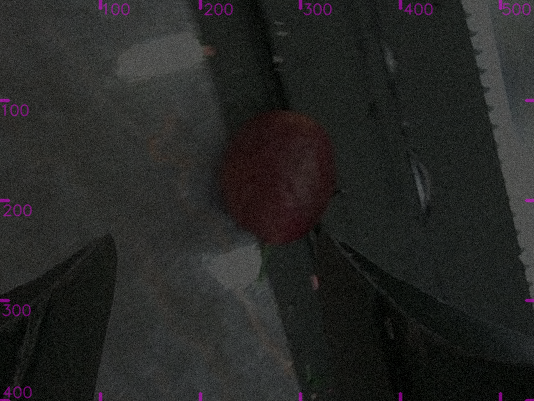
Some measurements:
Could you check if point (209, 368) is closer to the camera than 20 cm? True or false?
false

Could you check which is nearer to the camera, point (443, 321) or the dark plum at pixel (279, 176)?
point (443, 321)

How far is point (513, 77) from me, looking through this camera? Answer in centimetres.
29.5 cm

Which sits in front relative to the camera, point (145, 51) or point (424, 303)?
point (424, 303)

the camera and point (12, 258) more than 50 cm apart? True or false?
false

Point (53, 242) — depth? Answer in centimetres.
24.6 cm

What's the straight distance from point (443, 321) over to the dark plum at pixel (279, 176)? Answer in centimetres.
14.1 cm

